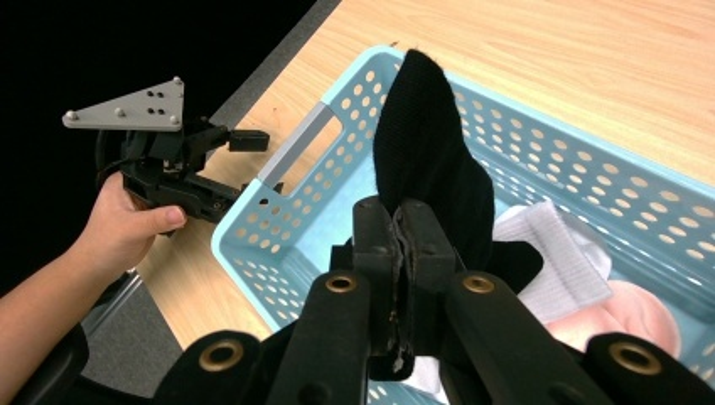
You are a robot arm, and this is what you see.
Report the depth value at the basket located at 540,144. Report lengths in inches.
9 inches.

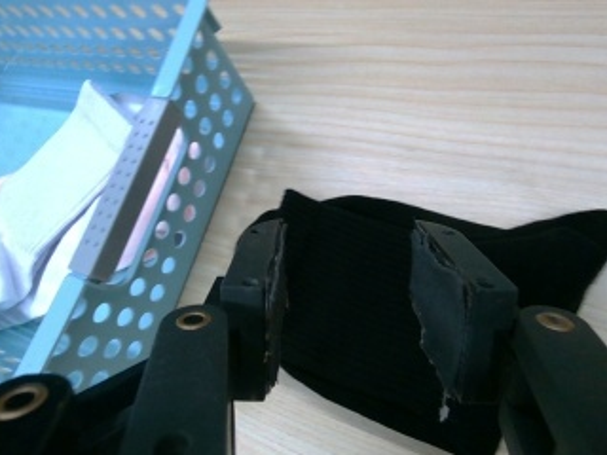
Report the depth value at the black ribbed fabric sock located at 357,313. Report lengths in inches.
8 inches.

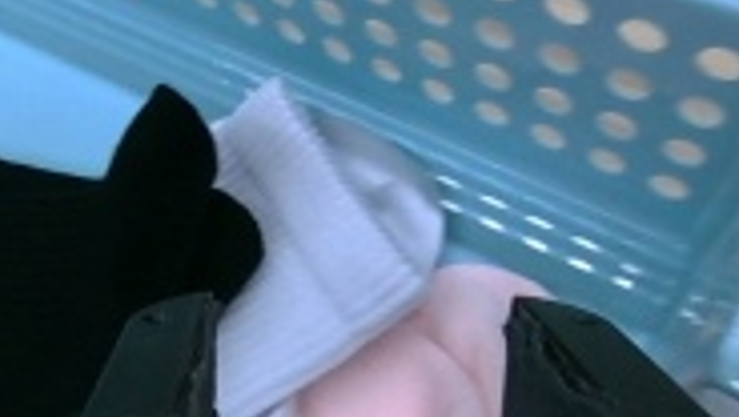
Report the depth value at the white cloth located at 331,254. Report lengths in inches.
8 inches.

